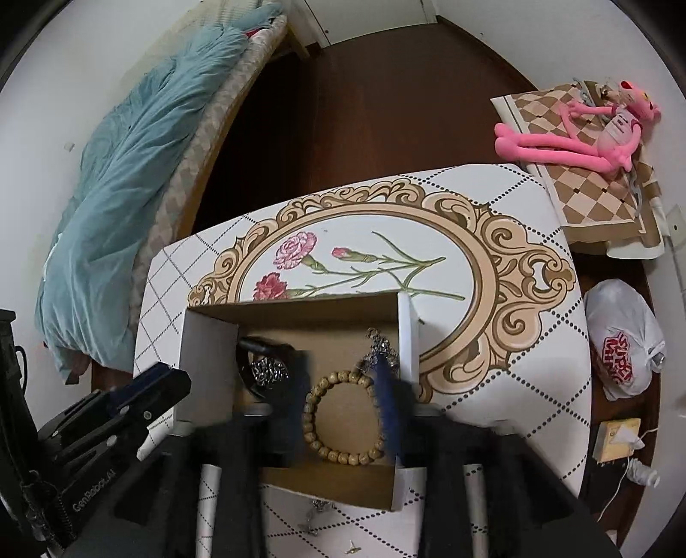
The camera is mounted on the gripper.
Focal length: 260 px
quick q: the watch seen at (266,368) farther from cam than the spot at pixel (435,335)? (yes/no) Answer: yes
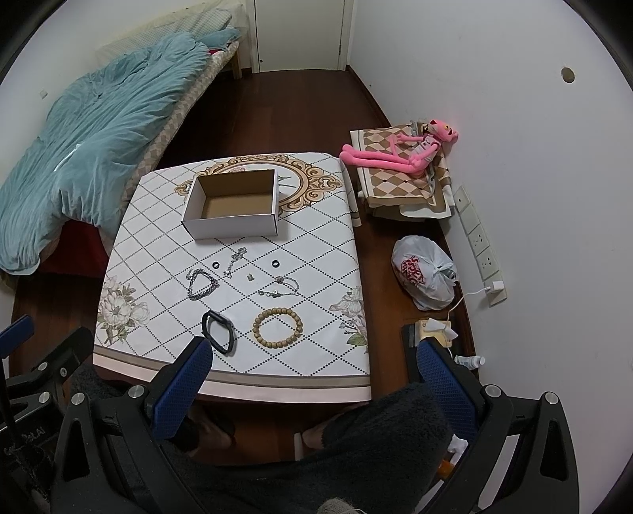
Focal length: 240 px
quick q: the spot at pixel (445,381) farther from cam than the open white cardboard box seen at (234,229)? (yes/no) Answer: no
